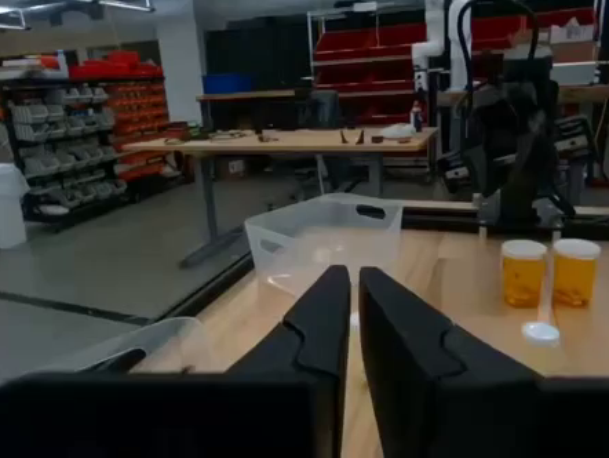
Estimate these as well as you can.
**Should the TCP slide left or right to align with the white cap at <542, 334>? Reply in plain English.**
Right!

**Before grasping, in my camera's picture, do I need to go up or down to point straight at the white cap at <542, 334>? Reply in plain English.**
The gripper should go down.

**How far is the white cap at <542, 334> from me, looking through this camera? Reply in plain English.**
Roughly 44.8 cm.

